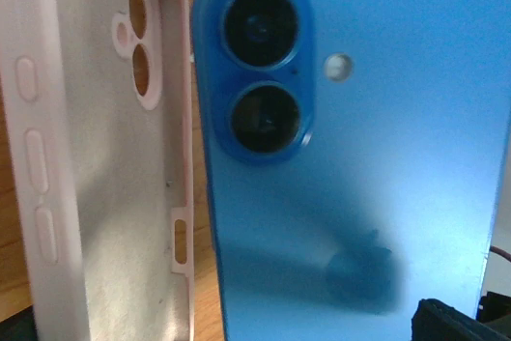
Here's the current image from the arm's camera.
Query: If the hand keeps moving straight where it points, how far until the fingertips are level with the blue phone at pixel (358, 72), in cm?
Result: 1.1
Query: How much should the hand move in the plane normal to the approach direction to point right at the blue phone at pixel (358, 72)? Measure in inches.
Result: right 1.0 / up 2.3
